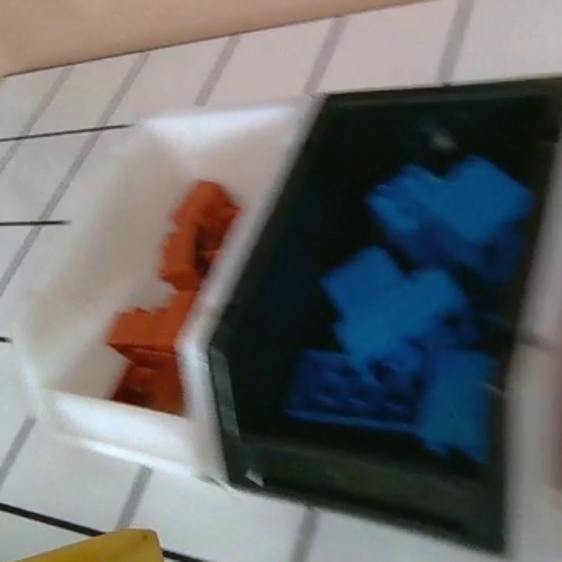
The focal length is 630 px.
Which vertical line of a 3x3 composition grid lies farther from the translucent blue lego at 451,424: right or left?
left

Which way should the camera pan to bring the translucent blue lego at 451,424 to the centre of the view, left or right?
right

